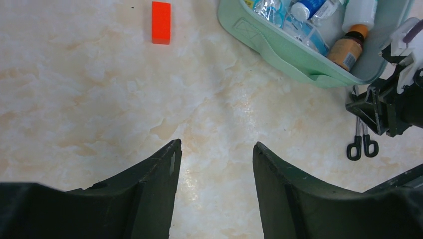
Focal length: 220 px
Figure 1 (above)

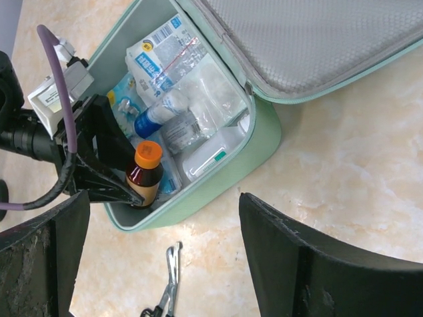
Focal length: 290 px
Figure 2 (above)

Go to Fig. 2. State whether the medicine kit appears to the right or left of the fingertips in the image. Right.
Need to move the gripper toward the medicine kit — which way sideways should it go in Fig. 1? Right.
